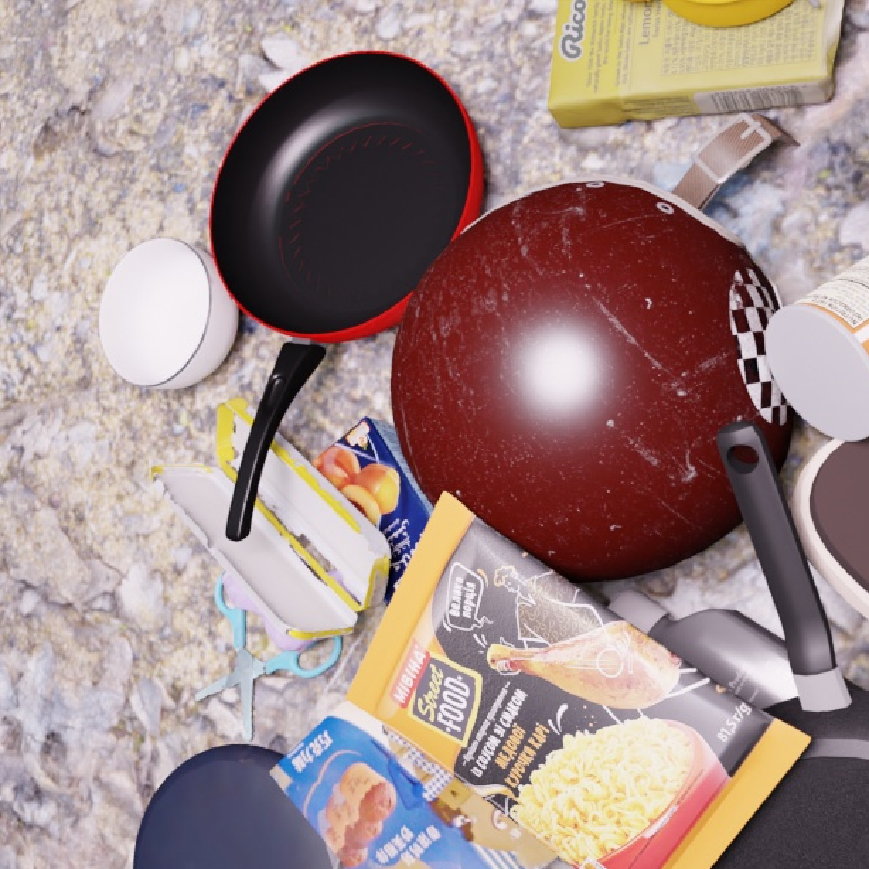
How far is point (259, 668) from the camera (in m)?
0.954
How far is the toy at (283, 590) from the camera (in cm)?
92.8
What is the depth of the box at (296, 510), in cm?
90.1
